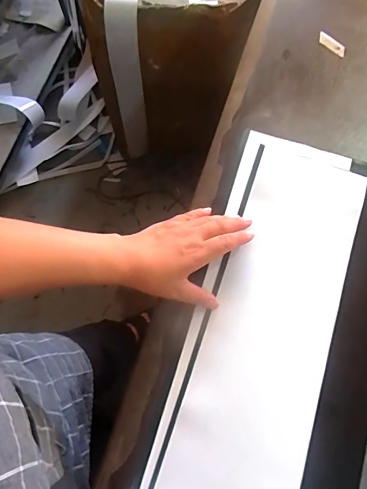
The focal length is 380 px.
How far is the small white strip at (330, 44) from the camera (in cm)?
55.7
